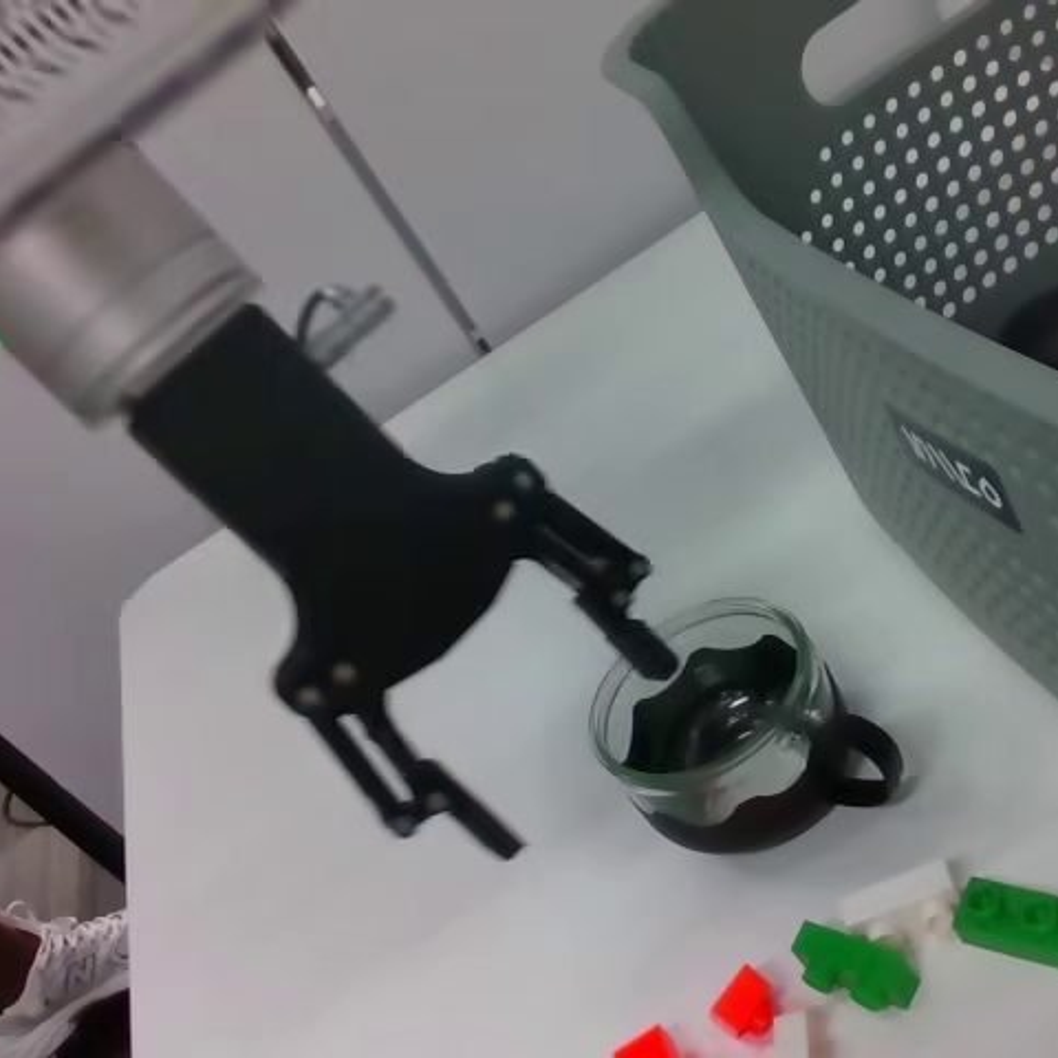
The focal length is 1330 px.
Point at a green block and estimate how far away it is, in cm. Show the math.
Pixel: (1041, 926)
Endpoints: (1014, 954), (1030, 890)
Span in pixels = √((1030 − 1014)² + (954 − 890)²) = 66 px
Actual span ≈ 1.7 cm
Distance from the camera = focal length × actual span ÷ span in pixels = 1330 × 1.7 ÷ 66 = 34.3 cm
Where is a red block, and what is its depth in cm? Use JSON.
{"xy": [746, 1008], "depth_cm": 36.2}
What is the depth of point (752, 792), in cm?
39.2
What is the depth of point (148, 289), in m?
0.31
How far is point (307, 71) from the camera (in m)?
0.69
